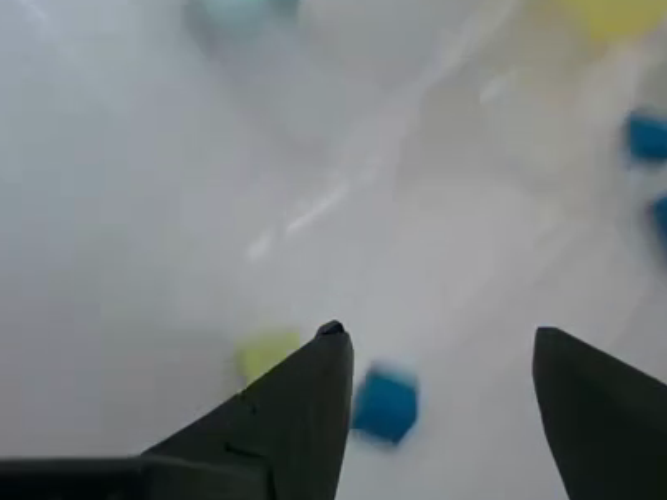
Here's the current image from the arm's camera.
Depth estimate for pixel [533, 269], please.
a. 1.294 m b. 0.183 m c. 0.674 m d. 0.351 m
d.
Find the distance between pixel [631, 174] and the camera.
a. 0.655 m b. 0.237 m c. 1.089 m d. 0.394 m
d.
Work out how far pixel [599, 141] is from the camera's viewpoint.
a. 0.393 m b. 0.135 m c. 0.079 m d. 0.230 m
a.
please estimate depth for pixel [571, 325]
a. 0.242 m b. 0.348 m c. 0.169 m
b.
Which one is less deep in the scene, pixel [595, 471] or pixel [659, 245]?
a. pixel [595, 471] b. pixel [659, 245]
a.
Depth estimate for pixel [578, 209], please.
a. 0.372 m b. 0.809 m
a.
